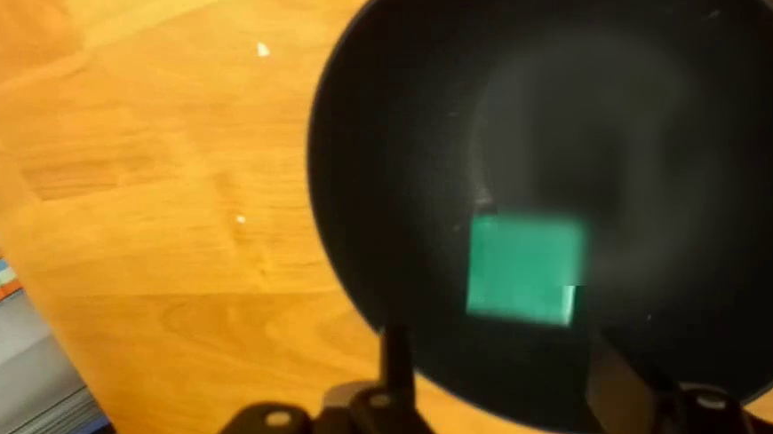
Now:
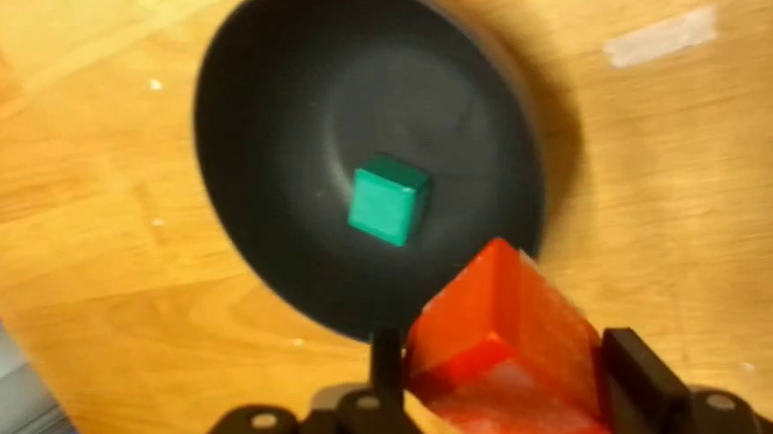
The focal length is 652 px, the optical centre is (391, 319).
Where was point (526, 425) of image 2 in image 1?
moved
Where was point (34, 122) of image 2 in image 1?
[94, 84]
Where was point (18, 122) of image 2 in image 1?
[74, 84]
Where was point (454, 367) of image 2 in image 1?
moved
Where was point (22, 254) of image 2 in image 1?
[67, 236]
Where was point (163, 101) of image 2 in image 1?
[267, 71]
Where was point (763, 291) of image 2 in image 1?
out of view
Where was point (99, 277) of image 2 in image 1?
[158, 272]
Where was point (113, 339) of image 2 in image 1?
[167, 341]
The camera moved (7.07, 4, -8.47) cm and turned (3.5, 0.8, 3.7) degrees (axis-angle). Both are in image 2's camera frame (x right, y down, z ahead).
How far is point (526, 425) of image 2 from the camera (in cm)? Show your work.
Same point in image 1: it moved, so can't triangulate
Depth ~ 14.9 cm
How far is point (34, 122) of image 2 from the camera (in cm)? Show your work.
Same point in image 1: (94, 84)
Lens distortion: small
Corrected for the turn = (94, 84) rotated by (-3.5, -0.8, -3.7) degrees = (76, 146)
Shift in x = 76 - 34 = 42 px
Pixels from centre = 76 - 391 = -315 px
Depth = (focal length * move right - pixels from centre * move ahead) / shift = (652 * 7.07 - (-315) * (-8.47)) / 42 = (4609.64 - 2668.05) / 42 = 1941.59 / 42 = 46.2 cm
